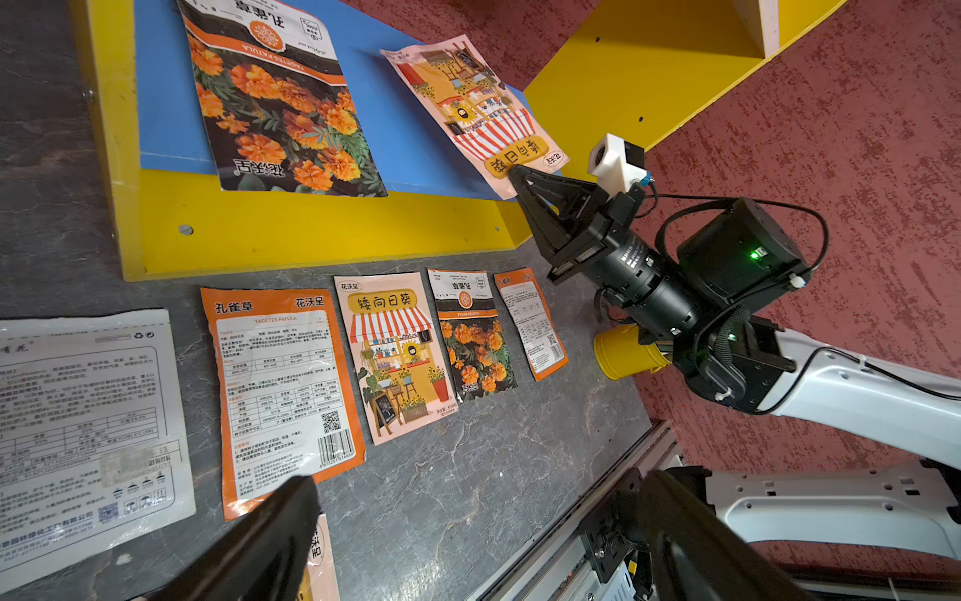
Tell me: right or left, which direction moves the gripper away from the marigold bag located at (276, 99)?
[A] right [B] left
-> A
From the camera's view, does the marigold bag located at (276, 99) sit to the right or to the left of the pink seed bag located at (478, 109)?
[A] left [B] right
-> A
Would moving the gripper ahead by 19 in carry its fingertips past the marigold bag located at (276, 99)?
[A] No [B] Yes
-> B
